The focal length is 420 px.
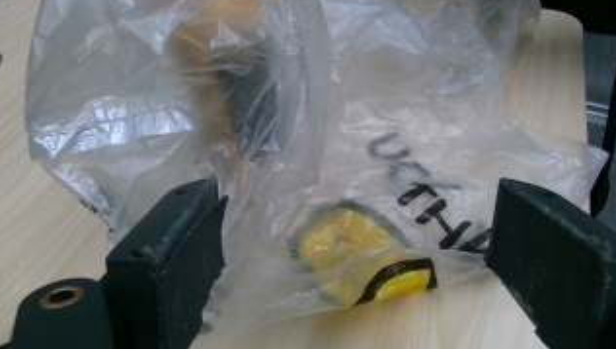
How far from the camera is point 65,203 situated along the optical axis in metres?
0.283

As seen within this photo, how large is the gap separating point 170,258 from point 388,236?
0.170 m

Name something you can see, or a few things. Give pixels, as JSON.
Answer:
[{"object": "bag", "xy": [199, 71]}]

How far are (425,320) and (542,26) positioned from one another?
0.312 m

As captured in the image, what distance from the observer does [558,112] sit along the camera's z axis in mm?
311

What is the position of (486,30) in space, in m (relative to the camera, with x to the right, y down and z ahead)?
(0.151, -0.122, 0.355)

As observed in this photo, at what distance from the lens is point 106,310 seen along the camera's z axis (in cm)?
6.4

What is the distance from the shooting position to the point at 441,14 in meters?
0.306

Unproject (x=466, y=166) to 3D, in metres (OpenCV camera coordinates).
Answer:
(0.102, -0.005, 0.268)

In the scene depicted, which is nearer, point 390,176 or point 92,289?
point 92,289

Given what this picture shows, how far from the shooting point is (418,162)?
27.6 centimetres

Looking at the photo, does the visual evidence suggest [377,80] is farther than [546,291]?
Yes

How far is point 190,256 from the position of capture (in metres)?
0.080

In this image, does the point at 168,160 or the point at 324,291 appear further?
the point at 324,291

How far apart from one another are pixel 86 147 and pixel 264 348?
0.133 meters

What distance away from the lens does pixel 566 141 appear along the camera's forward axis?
0.281 m

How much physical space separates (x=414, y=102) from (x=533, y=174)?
102 millimetres

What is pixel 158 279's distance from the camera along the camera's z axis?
2.71 inches
